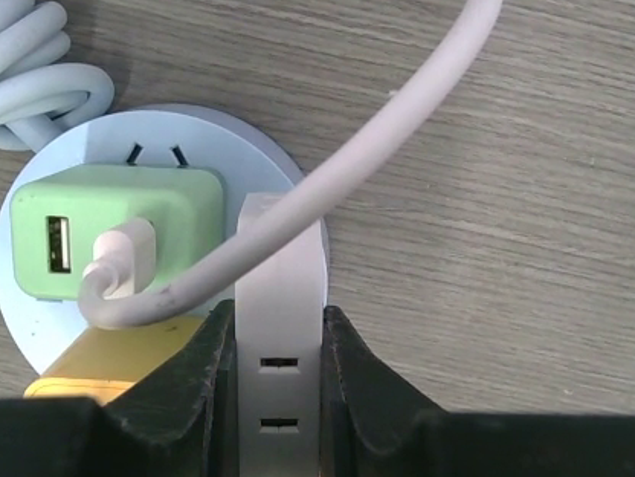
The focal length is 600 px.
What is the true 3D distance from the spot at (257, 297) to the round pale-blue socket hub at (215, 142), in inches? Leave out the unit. 2.5
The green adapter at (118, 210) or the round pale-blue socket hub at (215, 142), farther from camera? round pale-blue socket hub
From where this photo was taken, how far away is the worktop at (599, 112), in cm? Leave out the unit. 18.7
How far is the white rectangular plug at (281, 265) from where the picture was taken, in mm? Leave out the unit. 110
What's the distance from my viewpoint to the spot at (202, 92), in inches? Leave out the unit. 7.4
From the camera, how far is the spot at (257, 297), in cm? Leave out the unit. 11.1
